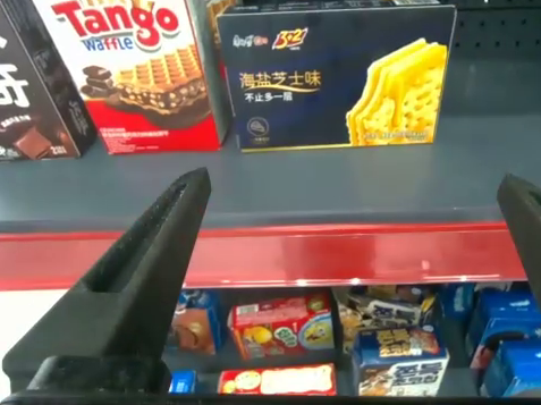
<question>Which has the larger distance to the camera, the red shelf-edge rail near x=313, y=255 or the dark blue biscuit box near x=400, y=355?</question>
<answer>The dark blue biscuit box.</answer>
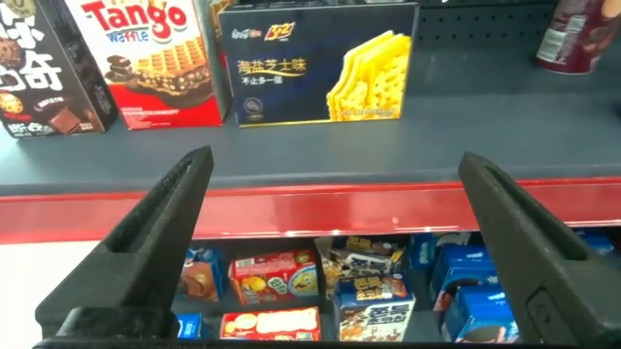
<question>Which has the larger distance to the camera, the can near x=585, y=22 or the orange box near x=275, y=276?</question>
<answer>The orange box.</answer>
